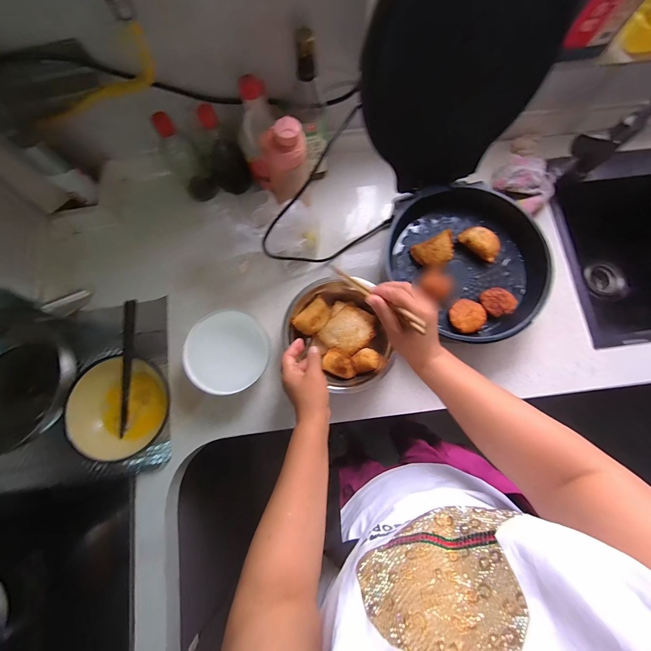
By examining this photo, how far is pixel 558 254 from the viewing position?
64.4 centimetres

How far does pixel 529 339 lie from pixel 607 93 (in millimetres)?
688

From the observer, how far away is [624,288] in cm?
83.6

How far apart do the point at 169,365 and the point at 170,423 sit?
0.11 m

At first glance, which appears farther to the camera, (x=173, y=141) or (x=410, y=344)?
(x=173, y=141)

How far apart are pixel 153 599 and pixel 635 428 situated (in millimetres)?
2028

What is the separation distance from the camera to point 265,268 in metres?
0.61

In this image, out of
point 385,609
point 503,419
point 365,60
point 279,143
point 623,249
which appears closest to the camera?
point 385,609

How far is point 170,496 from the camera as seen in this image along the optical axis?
54.7cm

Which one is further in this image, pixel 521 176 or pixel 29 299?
pixel 521 176

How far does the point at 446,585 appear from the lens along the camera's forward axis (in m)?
0.21

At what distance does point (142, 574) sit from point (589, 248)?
1564mm

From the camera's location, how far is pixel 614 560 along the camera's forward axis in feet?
0.63

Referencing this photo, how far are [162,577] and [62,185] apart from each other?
2.450ft

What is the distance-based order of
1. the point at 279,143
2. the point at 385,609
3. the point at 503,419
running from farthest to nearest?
the point at 279,143
the point at 503,419
the point at 385,609

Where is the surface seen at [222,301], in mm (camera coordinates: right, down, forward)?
(-227, -53, 631)

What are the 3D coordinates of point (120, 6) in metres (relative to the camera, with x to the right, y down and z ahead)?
(-0.234, -0.364, 0.326)

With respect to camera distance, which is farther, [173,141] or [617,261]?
[617,261]

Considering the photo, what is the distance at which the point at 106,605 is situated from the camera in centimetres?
58.5

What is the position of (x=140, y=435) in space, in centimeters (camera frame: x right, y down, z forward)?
(-33.9, 20.2, 52.5)

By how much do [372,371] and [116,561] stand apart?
27.46 inches

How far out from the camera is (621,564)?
7.43 inches

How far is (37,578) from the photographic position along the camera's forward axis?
0.52 meters
